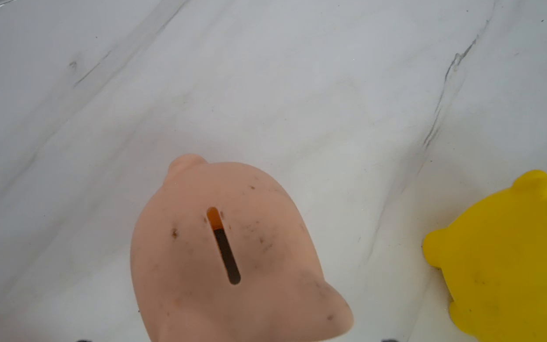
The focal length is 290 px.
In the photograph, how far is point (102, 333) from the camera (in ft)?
0.606

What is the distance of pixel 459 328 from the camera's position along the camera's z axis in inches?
8.95

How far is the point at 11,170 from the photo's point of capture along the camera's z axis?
0.201m

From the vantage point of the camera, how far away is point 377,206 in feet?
0.800

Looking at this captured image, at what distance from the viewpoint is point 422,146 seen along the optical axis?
26.5cm

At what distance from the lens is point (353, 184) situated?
0.245 m

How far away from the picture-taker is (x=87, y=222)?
20.1cm

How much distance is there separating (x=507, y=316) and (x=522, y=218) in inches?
1.99

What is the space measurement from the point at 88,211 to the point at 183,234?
0.425 ft

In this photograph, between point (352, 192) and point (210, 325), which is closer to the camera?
point (210, 325)

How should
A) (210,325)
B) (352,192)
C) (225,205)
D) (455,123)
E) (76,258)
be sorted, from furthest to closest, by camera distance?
1. (455,123)
2. (352,192)
3. (76,258)
4. (225,205)
5. (210,325)

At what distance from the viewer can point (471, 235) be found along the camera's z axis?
0.195m

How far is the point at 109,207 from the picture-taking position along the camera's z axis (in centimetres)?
20.7

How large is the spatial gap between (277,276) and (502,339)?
146 millimetres

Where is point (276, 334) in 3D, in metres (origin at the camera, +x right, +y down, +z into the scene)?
(0.001, 0.061, 0.115)

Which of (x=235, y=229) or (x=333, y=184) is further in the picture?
(x=333, y=184)

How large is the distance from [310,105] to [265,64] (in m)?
0.051

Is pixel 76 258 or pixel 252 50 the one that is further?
pixel 252 50

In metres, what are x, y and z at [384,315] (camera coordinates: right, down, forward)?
(0.081, 0.101, 0.223)

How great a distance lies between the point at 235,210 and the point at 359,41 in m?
0.217

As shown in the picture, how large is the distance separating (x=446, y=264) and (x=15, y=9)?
1.268 feet

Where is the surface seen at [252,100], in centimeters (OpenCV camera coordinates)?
(-1.8, -5.4, 24.9)

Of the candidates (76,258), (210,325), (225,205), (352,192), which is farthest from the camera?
(352,192)
